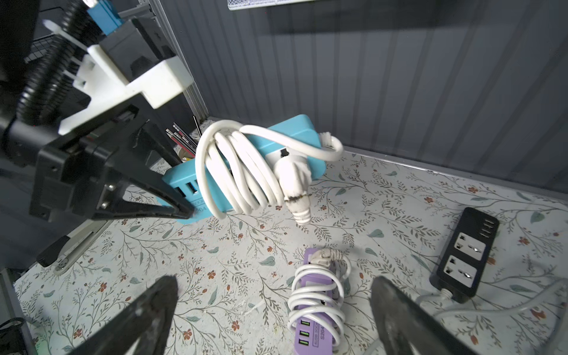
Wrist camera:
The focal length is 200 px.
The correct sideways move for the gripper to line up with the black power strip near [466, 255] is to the right.
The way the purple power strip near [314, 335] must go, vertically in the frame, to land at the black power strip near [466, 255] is up.
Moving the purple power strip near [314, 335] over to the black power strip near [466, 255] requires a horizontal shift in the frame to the right.
